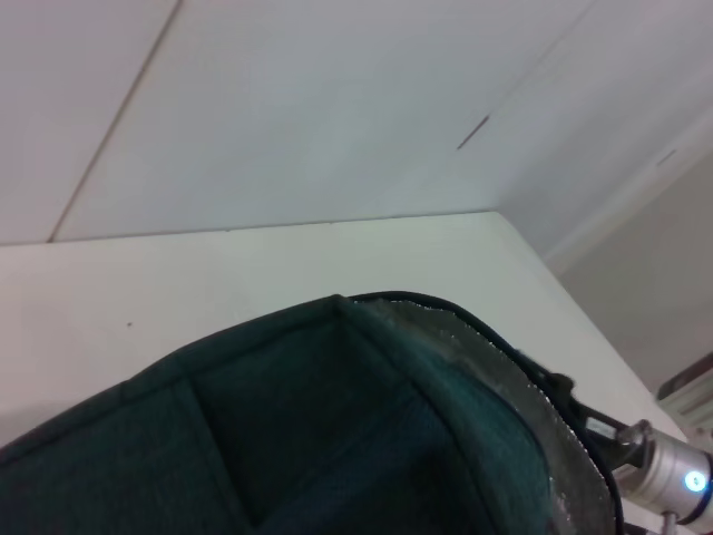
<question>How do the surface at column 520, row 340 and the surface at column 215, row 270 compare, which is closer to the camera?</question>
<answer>the surface at column 215, row 270</answer>
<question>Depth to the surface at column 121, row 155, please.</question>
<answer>399 mm</answer>
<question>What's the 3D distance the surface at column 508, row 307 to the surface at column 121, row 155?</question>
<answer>496 mm</answer>
